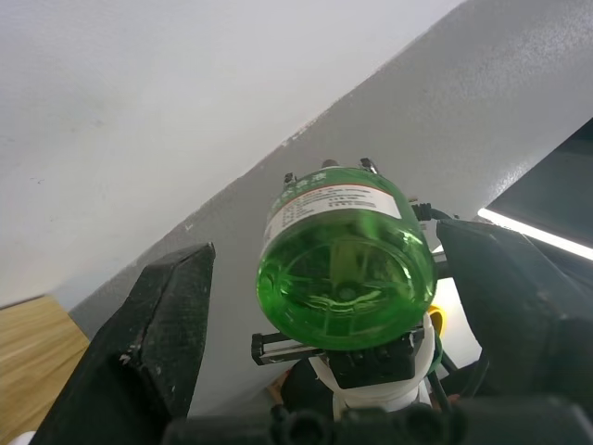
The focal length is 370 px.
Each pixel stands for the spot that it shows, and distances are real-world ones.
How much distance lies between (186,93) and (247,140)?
8.92 inches

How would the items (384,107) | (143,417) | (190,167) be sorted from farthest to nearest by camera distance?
(384,107)
(190,167)
(143,417)

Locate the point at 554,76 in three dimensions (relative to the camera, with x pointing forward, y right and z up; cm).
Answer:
(70.3, 49.5, 27.9)

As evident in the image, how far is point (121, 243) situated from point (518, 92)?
75.9cm

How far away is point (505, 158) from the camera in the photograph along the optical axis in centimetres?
75.4

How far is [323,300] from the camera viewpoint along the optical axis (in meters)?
0.10

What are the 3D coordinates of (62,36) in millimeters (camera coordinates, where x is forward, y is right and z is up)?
(179, -114, 90)

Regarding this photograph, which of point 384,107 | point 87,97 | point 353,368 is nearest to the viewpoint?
point 353,368

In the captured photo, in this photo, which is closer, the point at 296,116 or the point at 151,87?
the point at 151,87

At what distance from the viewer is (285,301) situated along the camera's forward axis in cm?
10.7

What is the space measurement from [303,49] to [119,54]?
22.9 cm

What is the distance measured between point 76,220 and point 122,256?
0.886 ft

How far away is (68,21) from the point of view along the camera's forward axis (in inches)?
6.85

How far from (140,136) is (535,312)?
32.3cm

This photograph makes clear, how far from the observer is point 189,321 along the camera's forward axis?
8.0cm

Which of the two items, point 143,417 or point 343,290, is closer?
point 143,417

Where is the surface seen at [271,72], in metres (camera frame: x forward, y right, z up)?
(0.388, -0.027, 0.157)

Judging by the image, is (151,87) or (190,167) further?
(190,167)

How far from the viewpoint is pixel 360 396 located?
188 millimetres

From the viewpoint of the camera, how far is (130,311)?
0.226 ft

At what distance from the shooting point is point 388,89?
25.07 inches

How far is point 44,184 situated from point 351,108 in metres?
0.49

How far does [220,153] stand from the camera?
1.651 ft
